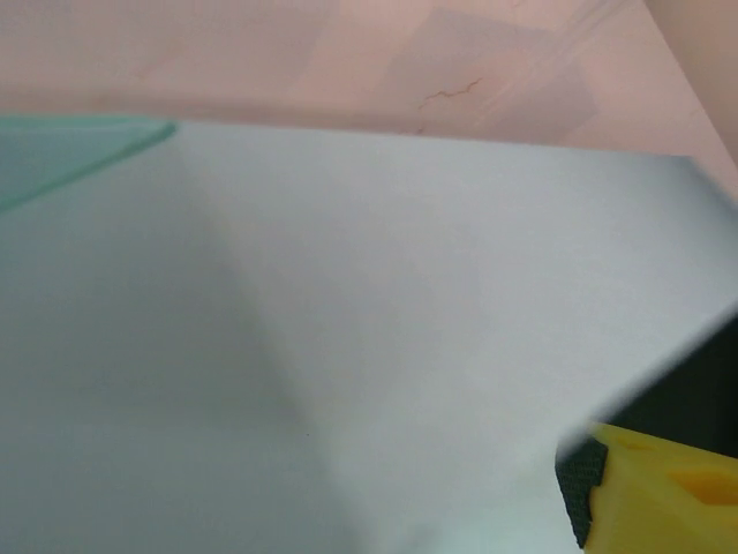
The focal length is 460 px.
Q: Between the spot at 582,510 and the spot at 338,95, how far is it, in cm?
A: 18.5 cm
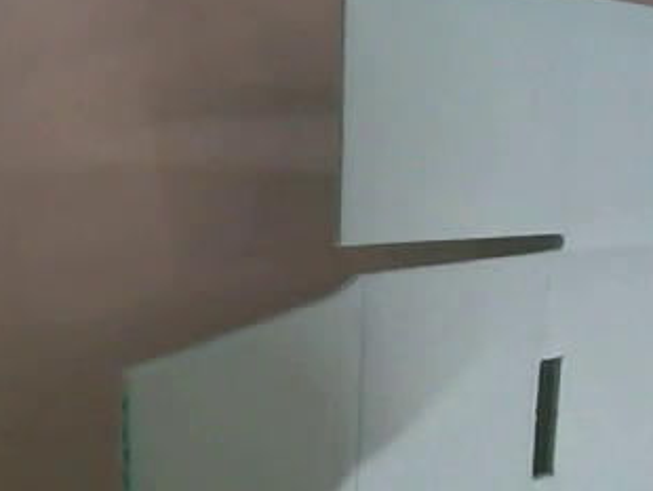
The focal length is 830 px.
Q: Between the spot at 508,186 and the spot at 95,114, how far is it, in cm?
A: 5.9 cm
